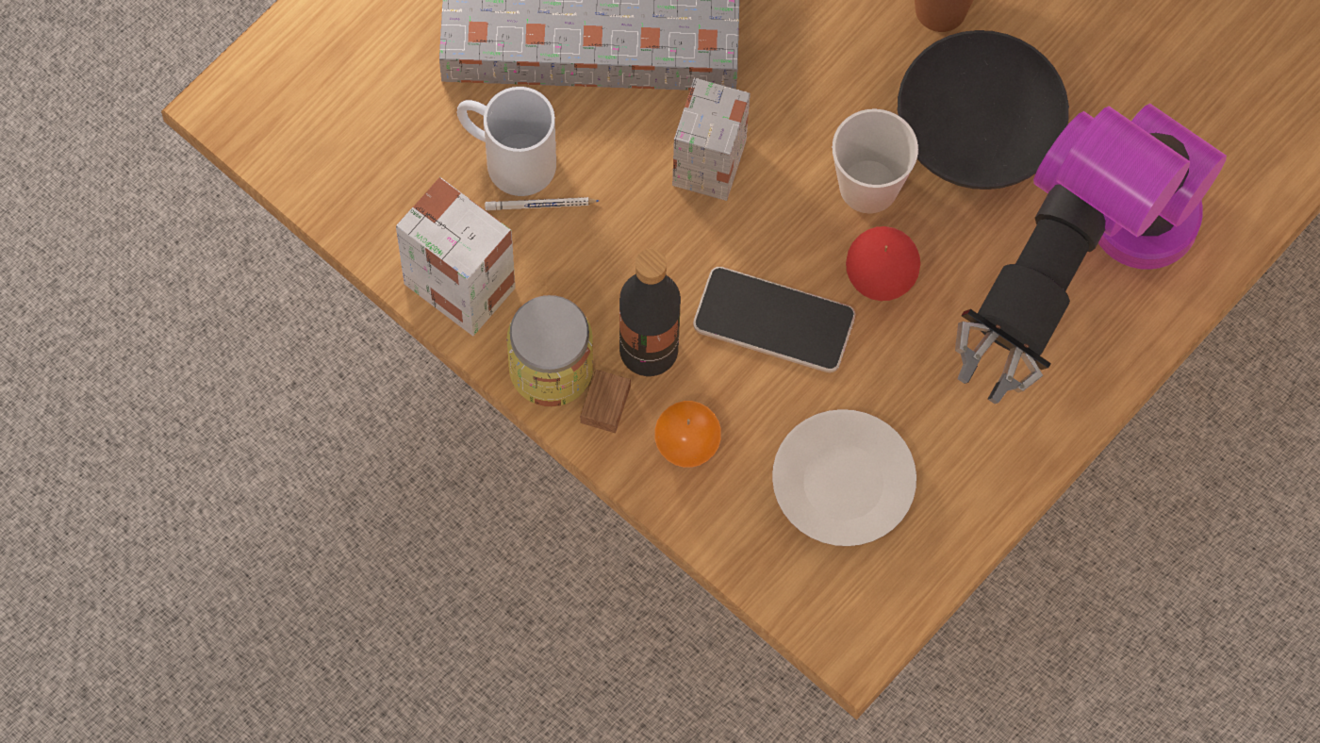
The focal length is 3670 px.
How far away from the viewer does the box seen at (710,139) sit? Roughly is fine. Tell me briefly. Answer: About 3.7 meters from the camera.
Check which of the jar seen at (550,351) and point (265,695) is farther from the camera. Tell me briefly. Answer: Probably point (265,695).
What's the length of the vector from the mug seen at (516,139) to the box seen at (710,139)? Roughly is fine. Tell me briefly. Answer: My estimate is 0.2 meters.
